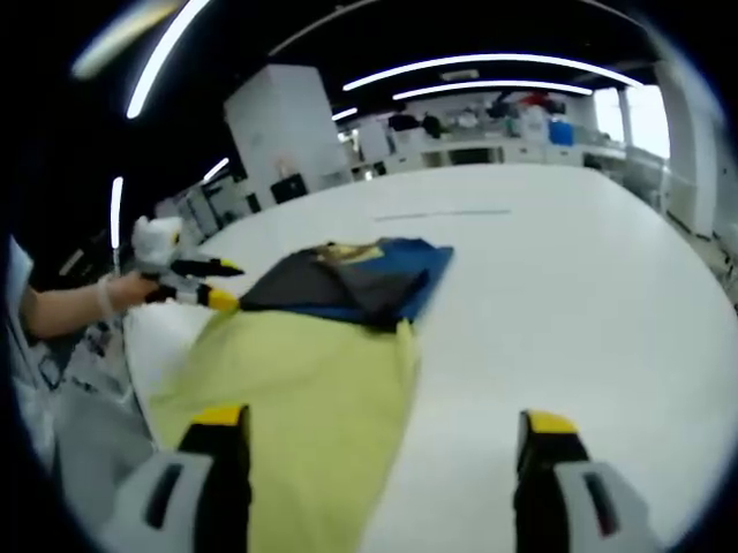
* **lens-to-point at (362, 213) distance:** 60.7 cm
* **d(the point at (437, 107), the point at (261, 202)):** 438.6 cm
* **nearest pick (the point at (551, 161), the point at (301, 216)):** The point at (301, 216)
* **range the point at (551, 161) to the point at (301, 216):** 218.9 cm
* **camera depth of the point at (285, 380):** 21.2 cm
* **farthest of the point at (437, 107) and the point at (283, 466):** The point at (437, 107)
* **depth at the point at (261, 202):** 289.5 cm
